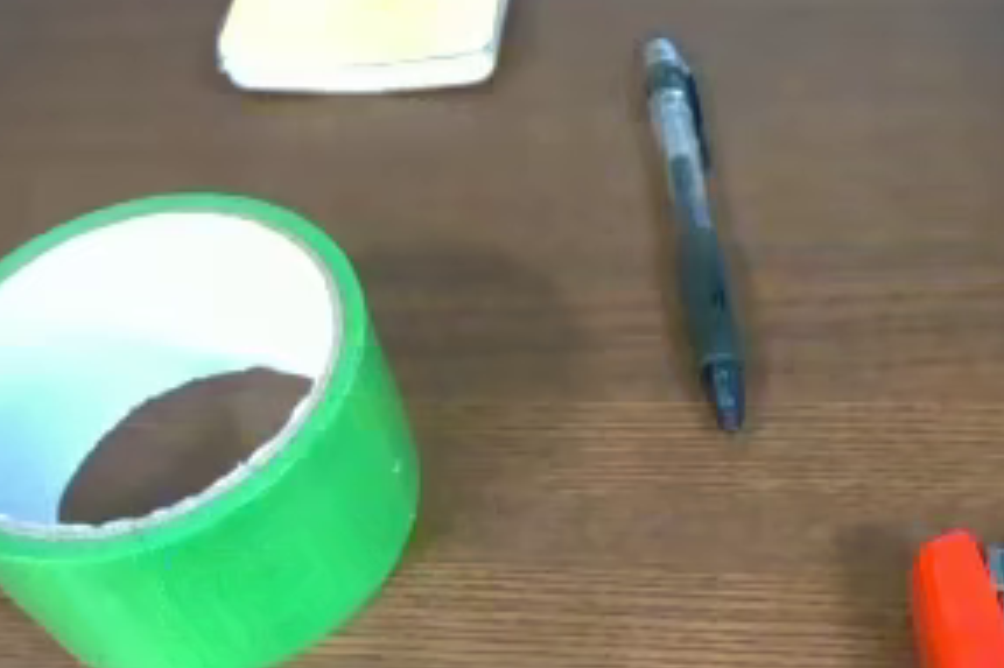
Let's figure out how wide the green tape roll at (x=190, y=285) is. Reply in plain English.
The width across the green tape roll at (x=190, y=285) works out to 98 mm.
